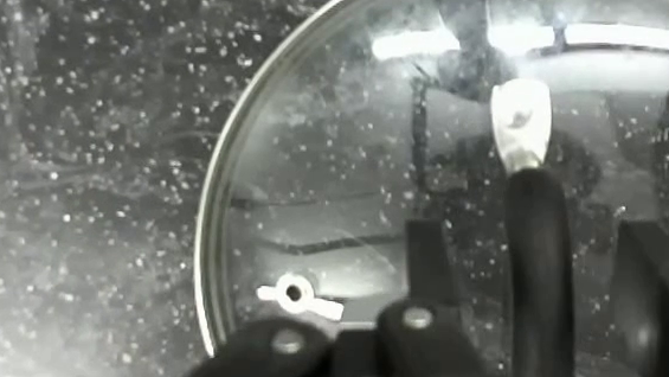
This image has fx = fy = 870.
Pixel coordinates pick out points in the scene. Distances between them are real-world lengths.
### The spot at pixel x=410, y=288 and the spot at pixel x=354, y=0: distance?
About 11.0cm

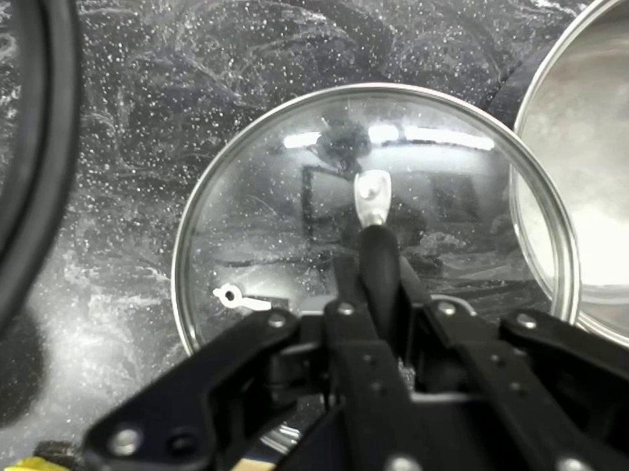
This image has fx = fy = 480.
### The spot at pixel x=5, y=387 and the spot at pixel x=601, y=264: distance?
About 41.1cm

